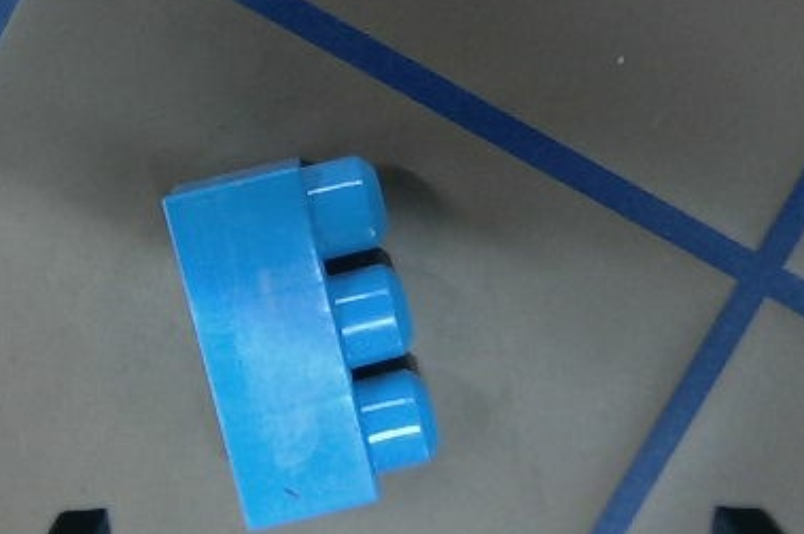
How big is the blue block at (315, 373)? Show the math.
Real size: about 9.6 cm
Opposite edges: (263, 165), (349, 507)
Size in pixels = sqrt((349 - 263)^2 + (507 - 165)^2) = 353 px
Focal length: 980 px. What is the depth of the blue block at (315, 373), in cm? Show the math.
Distance from the camera = focal length * real size / size in pixels = 980 * 9.6 / 353 = 26.7 cm
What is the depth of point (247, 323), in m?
0.260
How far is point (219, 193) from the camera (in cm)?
25.6
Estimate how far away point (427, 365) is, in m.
0.296
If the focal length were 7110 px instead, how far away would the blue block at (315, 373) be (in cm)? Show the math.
Distance from the camera = focal length * real size / size in pixels = 7110 * 9.6 / 353 = 193.4 cm
